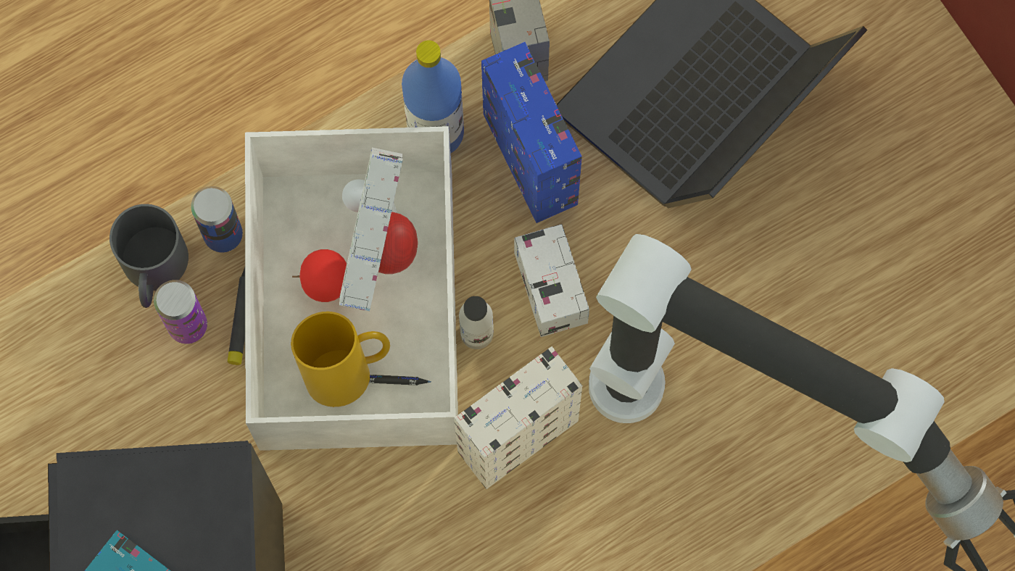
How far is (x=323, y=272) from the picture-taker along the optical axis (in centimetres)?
317.7

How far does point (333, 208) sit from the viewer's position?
3272 mm

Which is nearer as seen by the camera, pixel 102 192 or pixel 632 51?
pixel 632 51

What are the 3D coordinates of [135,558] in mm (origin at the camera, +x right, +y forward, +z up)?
(-416, 2728, -305)

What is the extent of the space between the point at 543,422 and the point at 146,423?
0.543 m

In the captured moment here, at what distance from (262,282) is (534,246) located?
366mm

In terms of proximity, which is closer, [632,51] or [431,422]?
[431,422]

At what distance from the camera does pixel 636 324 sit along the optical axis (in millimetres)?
2722

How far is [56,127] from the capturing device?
395.2 cm

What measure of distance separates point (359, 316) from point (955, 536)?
0.840 meters

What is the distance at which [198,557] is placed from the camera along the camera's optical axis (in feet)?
9.049

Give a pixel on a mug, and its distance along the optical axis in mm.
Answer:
[148,248], 3257 mm

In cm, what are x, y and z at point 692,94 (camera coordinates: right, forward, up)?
(25.0, 330.2, 25.8)

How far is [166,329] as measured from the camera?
3231 millimetres

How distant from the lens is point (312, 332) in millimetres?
3160

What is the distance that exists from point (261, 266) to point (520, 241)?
34.4 cm

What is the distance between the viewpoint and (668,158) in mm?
3278
